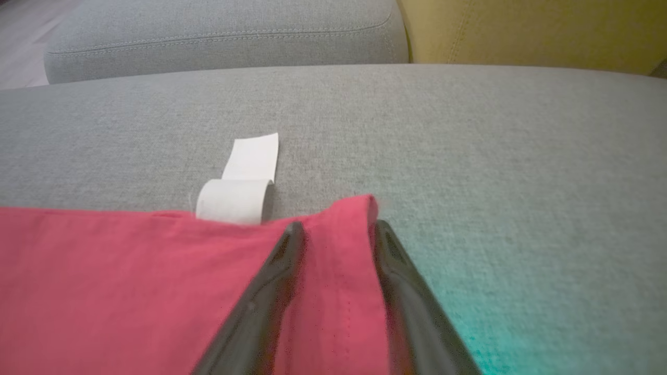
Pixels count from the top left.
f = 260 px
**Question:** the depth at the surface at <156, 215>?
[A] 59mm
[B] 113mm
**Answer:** [B] 113mm

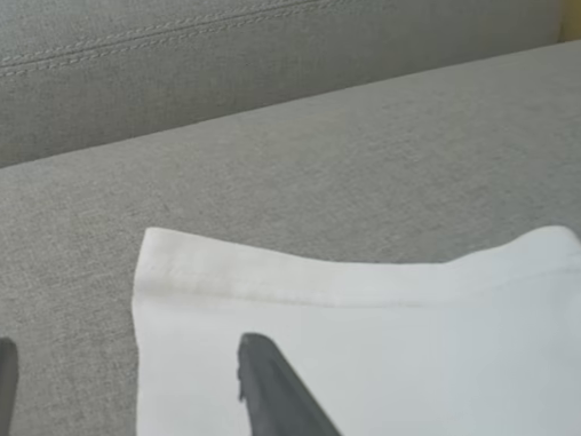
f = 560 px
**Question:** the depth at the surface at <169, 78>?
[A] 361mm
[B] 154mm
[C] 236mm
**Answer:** [A] 361mm

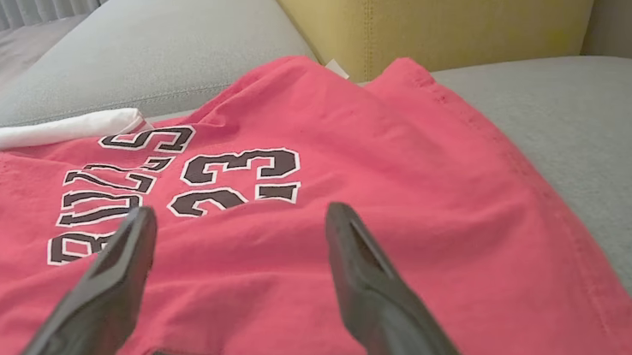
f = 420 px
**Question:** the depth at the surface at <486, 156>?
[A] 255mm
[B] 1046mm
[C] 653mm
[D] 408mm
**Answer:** [A] 255mm

